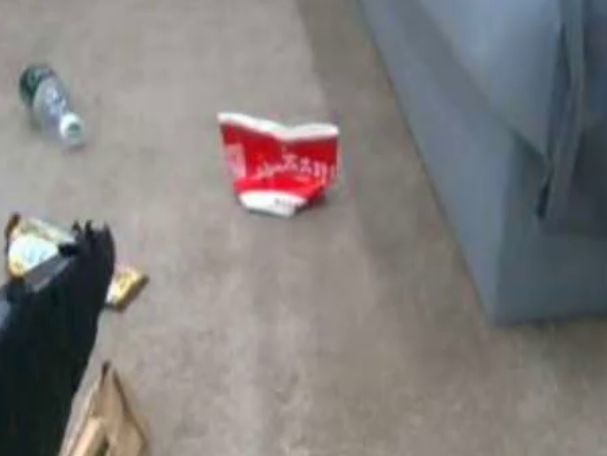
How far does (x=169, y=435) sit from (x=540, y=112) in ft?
1.301

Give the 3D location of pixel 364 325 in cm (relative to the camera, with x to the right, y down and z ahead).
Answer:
(6.8, 8.0, 70.7)

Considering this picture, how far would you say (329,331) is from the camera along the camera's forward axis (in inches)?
27.71

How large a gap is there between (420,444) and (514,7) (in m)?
0.298

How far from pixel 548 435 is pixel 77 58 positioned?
984mm

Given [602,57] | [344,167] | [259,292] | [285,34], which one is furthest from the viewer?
[285,34]

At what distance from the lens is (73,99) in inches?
43.89

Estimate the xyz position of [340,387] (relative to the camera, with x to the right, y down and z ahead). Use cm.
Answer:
(3.8, 12.0, 64.9)

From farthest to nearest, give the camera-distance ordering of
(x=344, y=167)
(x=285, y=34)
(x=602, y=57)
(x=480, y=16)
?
(x=285, y=34) > (x=344, y=167) > (x=480, y=16) > (x=602, y=57)

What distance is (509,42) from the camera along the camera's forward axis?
1.784ft

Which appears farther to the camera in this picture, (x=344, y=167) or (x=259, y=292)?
(x=344, y=167)

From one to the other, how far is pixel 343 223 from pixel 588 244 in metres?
0.307

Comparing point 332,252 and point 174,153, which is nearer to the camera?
point 332,252

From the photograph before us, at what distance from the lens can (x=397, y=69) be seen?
1.024 m

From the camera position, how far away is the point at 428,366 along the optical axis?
66.1 cm

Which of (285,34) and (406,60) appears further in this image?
(285,34)

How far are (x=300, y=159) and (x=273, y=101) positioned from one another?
0.830ft

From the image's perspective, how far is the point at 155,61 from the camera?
121.2 cm

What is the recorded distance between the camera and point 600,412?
1.987 ft

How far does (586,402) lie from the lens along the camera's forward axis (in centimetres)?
61.4

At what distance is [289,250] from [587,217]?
1.205 ft

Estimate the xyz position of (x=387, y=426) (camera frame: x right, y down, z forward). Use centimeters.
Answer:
(8.0, 14.1, 61.1)

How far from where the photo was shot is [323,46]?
121.7 cm
